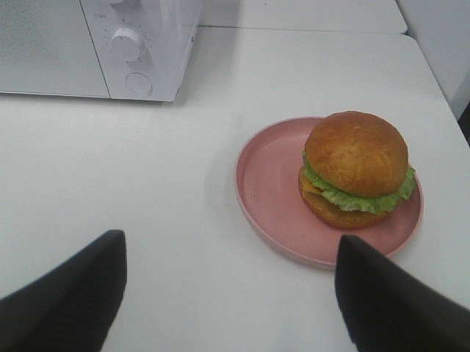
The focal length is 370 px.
For the fingertips, which is closer: the burger located at (358, 165) or the pink round plate located at (268, 183)? Return JSON. Answer: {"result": "burger"}
